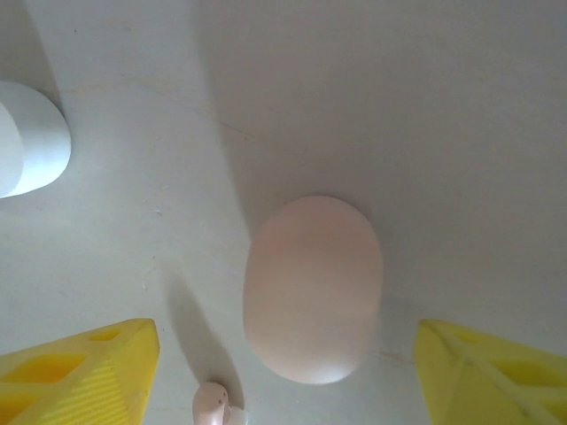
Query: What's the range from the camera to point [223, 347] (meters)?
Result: 0.146
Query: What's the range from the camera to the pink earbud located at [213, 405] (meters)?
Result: 0.144
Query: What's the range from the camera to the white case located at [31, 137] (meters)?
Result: 0.112
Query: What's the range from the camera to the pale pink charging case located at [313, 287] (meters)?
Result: 0.099
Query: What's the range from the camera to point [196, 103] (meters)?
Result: 0.118
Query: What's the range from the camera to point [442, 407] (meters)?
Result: 0.079
